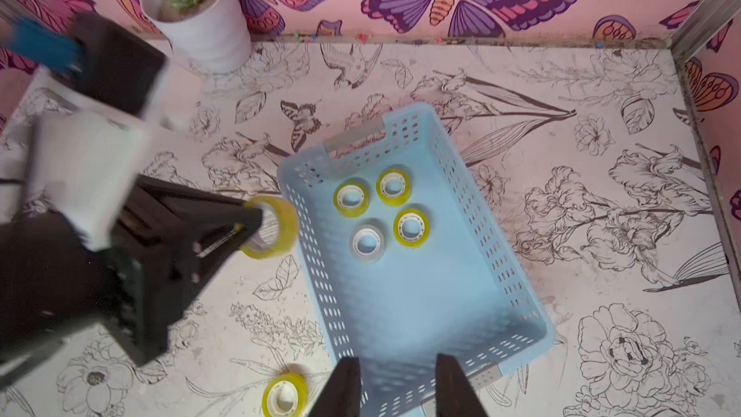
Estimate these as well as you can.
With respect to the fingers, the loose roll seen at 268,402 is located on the left.
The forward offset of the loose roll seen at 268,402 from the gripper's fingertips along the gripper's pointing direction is 6 inches.
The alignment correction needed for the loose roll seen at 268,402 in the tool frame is 6 inches to the left and 11 inches down.
